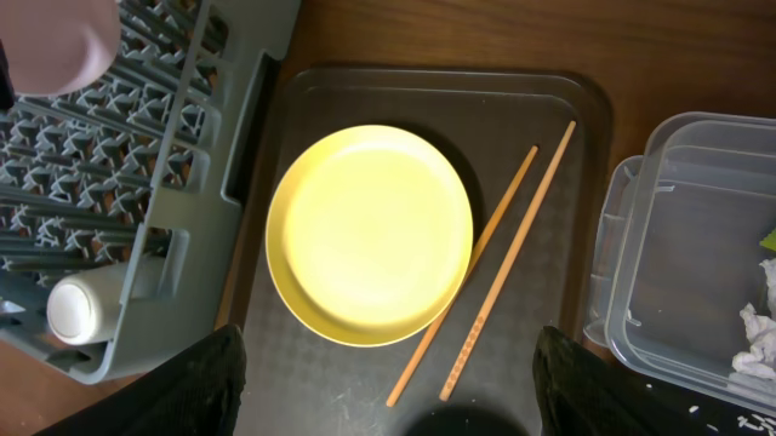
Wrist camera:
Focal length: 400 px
how about the dark serving tray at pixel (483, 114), up or down from the gripper's centerline in the gripper cam?

It's up.

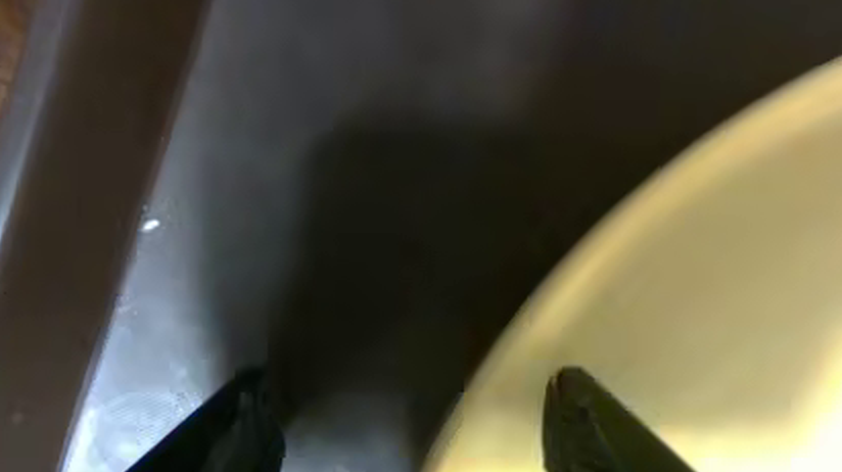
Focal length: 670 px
how about the yellow plate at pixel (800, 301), up or down from the gripper's centerline in the gripper cam?

It's up.

